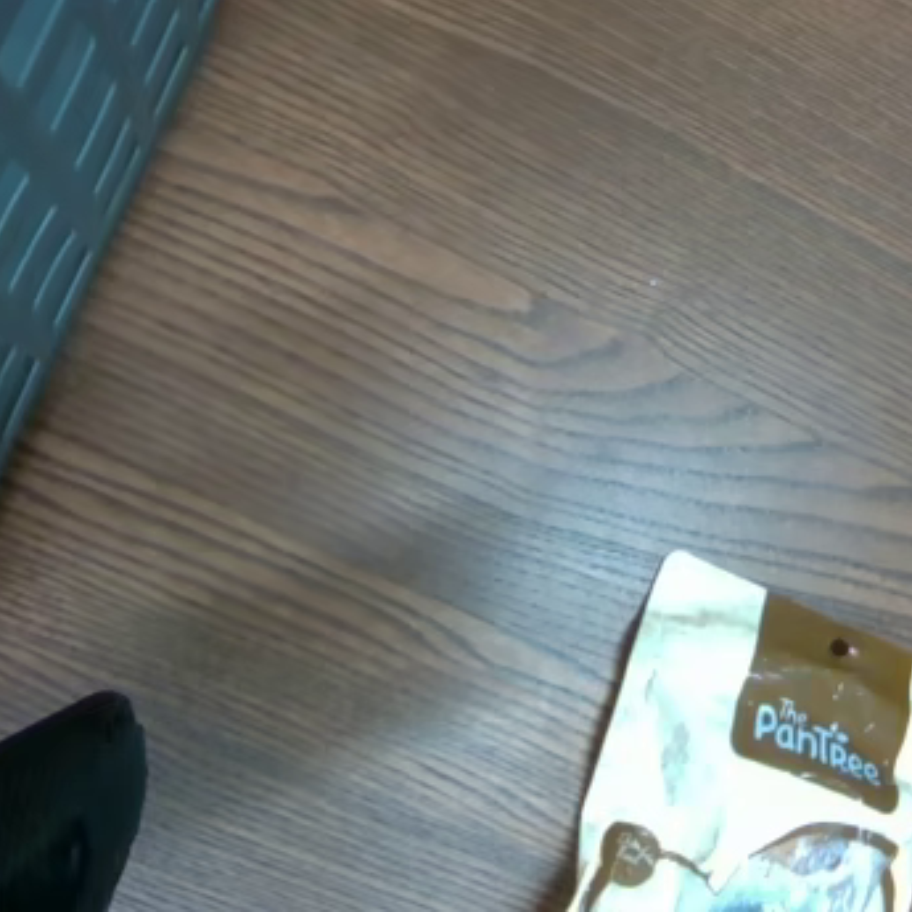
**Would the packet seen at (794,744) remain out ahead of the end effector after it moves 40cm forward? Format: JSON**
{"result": false}

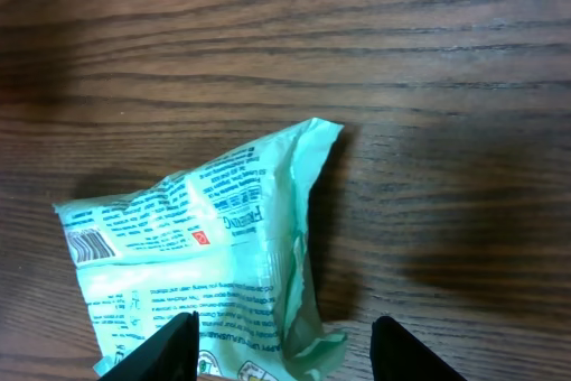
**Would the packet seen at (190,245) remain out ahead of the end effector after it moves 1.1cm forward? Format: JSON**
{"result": true}

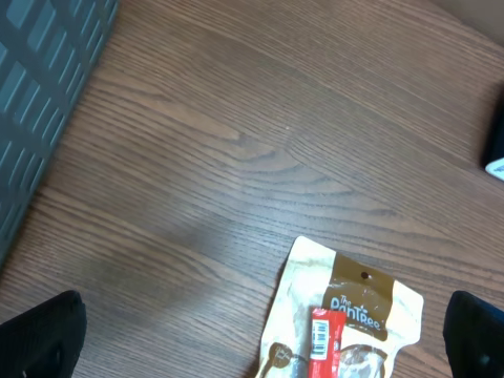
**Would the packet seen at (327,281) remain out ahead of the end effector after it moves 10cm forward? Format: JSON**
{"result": true}

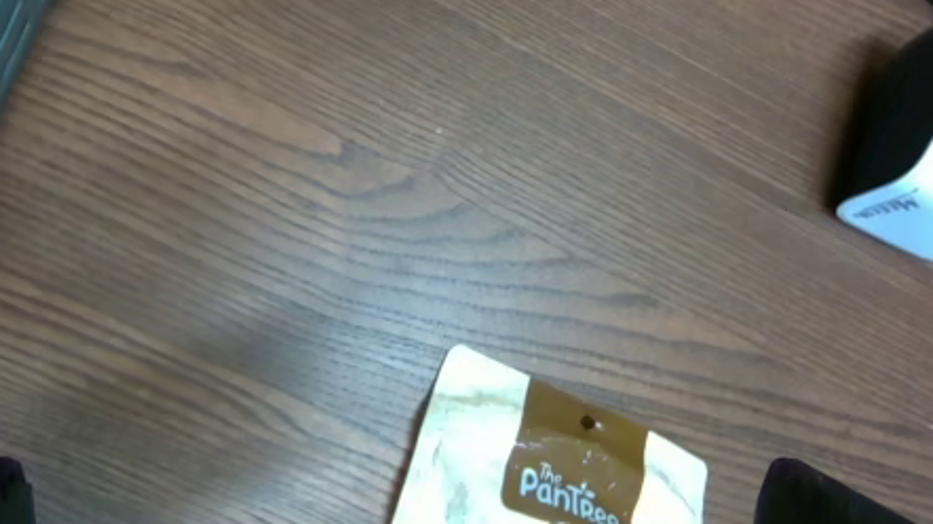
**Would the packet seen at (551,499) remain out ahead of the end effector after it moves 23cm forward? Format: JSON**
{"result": false}

